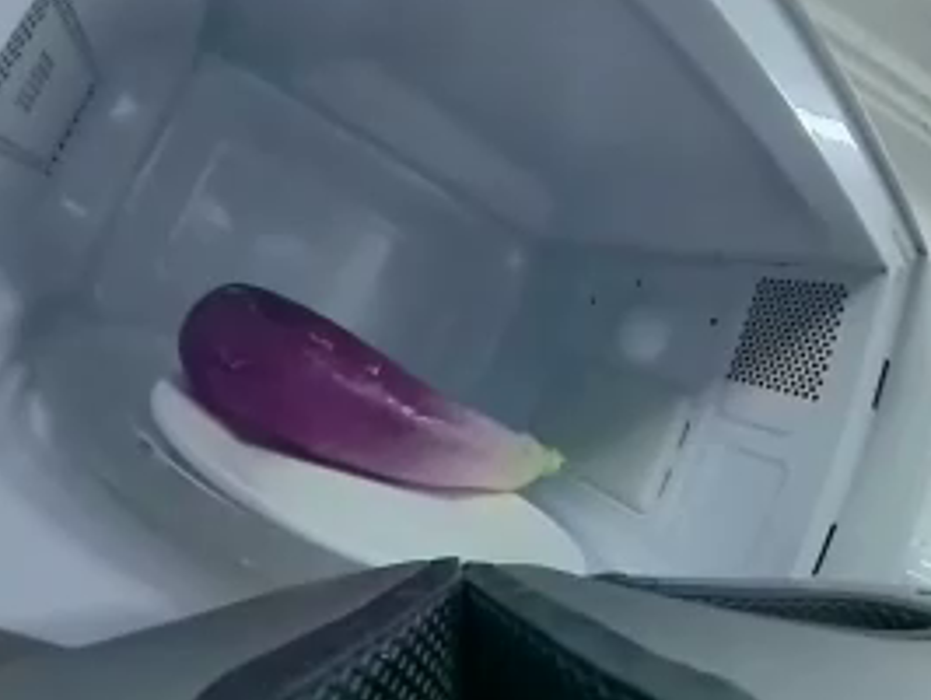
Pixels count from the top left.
Query: Quick check: width of the purple eggplant located at (281, 376)? Give it in centimetres. Reply in plain English.
Result: I'd estimate 3.7 centimeters.
